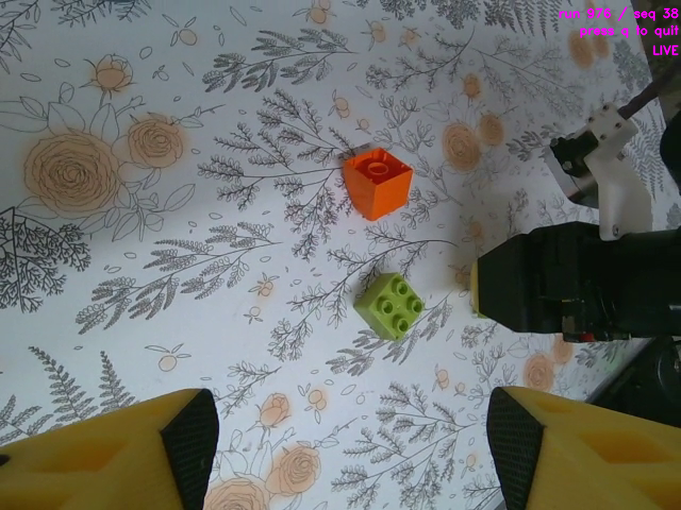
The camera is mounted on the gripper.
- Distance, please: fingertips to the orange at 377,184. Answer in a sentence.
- The fingertips are 17.2 cm from the orange at 377,184.
